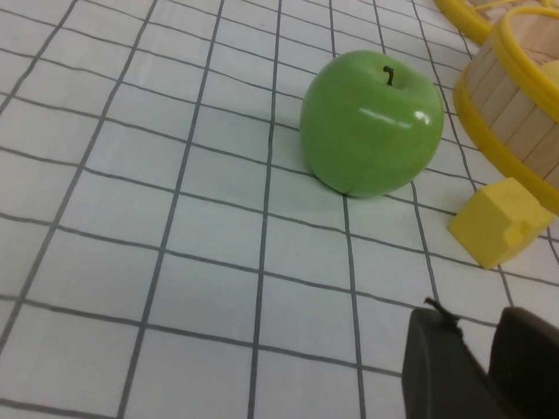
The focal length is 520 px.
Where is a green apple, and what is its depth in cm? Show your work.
Location: (371, 112)
Opposite edges: (333, 188), (402, 64)
Apparent size = √((402 − 333)² + (188 − 64)²) = 142 px
Physical size ≈ 7.7 cm
Depth = focal length × physical size / apparent size = 520 × 7.7 / 142 = 28.2 cm
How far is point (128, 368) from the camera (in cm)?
20.0
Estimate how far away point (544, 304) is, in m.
0.30
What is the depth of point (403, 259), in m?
0.29
